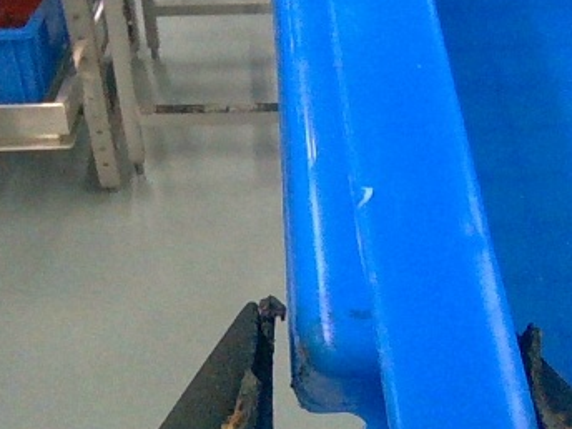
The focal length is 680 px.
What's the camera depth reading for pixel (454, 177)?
Around 3.2 inches.
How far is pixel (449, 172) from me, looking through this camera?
It's about 3.2 inches away.
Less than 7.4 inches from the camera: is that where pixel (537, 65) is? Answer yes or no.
no
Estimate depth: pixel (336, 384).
The camera is 3.2 inches from pixel (336, 384).
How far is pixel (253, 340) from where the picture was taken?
I'd say 3.4 inches.
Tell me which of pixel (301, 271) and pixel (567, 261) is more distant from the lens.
Pixel (567, 261) is further.
